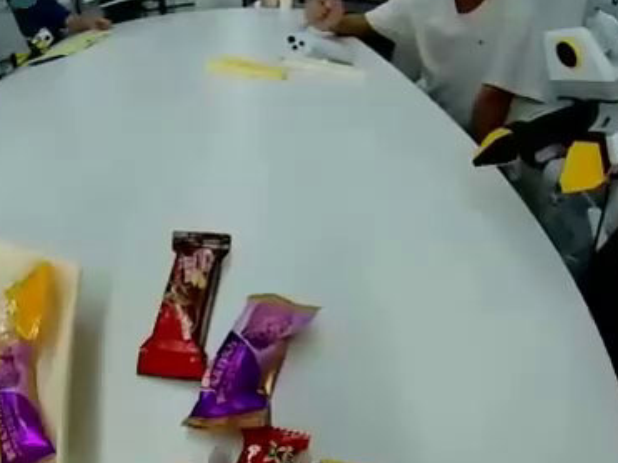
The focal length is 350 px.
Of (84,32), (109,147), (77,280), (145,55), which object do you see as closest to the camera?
(77,280)

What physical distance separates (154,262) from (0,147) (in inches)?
15.24

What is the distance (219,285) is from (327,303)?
0.07 m

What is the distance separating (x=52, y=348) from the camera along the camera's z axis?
0.484 feet

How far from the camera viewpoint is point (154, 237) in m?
0.23

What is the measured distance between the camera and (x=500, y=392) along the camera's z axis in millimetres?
168

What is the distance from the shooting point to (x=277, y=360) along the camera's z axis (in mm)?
164

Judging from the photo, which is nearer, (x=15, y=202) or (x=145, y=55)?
(x=15, y=202)

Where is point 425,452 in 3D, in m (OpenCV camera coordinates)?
(0.061, 0.102, 0.141)

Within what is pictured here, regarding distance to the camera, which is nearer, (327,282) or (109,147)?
(327,282)

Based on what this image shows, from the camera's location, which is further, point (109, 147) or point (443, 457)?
point (109, 147)

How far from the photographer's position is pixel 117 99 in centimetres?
44.1

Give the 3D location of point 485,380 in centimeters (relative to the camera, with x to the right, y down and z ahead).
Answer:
(10.6, 7.9, 17.3)

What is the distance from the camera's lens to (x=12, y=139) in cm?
36.7

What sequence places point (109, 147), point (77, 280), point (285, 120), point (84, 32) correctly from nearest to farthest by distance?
point (77, 280)
point (109, 147)
point (285, 120)
point (84, 32)

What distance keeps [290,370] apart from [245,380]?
1.21 inches

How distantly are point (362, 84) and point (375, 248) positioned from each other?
0.37 metres

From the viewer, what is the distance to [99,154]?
1.034 feet

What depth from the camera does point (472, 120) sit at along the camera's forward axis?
72.5cm

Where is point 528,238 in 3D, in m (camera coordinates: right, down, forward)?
(0.203, -0.004, 0.281)

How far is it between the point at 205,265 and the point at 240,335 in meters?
0.06

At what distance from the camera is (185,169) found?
295 millimetres

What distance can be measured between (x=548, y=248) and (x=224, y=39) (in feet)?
2.59
